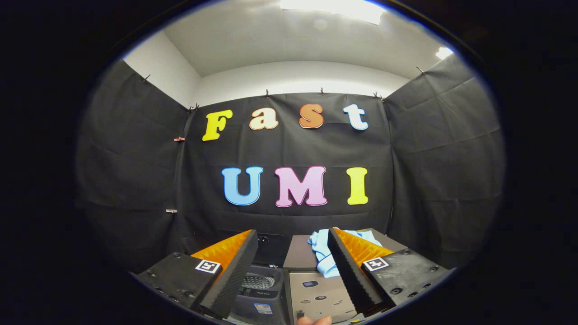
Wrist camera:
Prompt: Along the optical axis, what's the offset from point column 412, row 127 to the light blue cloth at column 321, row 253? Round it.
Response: approx. -41cm

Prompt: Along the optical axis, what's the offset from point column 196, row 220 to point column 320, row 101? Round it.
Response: approx. 23cm

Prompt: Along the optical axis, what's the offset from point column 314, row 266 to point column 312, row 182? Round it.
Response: approx. 66cm

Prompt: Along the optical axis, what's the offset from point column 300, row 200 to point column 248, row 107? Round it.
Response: approx. 22cm

